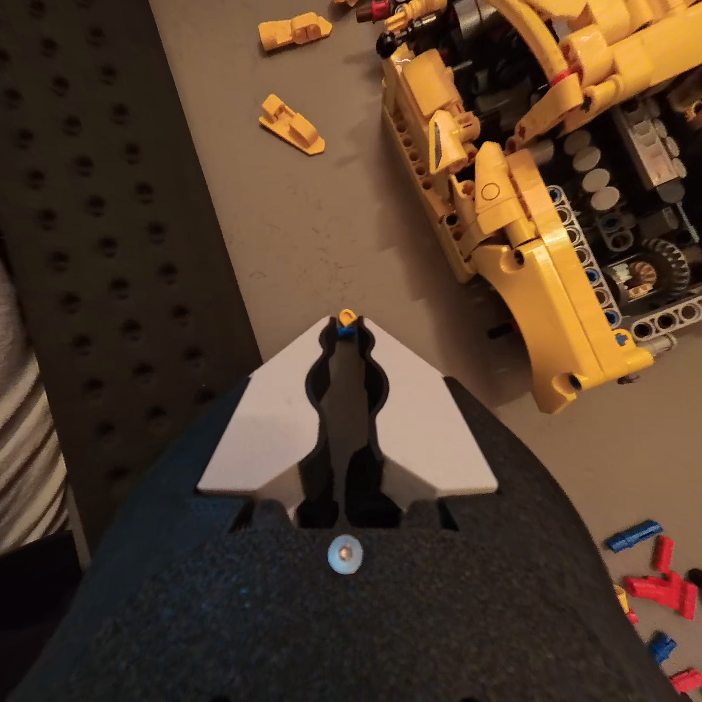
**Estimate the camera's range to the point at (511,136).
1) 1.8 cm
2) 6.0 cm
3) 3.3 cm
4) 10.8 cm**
4

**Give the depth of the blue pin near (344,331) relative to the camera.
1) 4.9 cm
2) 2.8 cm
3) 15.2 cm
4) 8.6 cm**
3

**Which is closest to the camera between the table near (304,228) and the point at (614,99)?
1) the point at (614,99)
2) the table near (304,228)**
1

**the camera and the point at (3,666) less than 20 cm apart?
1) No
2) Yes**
2

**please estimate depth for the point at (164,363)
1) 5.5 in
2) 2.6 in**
1

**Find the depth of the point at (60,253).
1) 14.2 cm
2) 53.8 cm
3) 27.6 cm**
1

